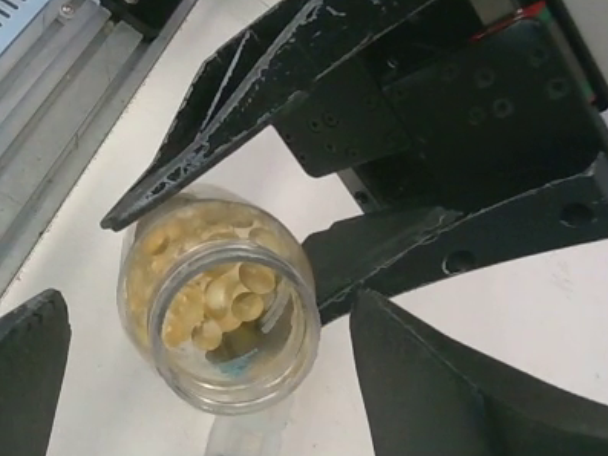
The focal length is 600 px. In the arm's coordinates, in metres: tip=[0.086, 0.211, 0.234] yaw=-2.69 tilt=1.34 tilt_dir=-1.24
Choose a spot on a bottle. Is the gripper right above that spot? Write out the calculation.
Bottle: pixel (216, 277)
Spot straight below the gripper: (211, 305)
Gap right in the image ≈ -0.011 m
Gap up in the image ≈ -0.004 m
Image right, in the arm's axes = (cos(yaw), sin(yaw)) = (cos(-2.69), sin(-2.69)) = (-0.900, -0.436)
Image up, in the arm's axes = (-sin(yaw), cos(yaw)) = (0.436, -0.900)
Move = gap right × image right + gap up × image up = -0.011 × (-0.900, -0.436) + (-0.004) × (0.436, -0.900) = (0.008, 0.008) m
Goal = tip + move = (0.086, 0.211) + (0.008, 0.008) = (0.094, 0.219) m
Distance to move = √(0.008² + 0.008²) = 0.011 m
Lined up (within 0.02 m)? 0.011 < 0.02, so yes
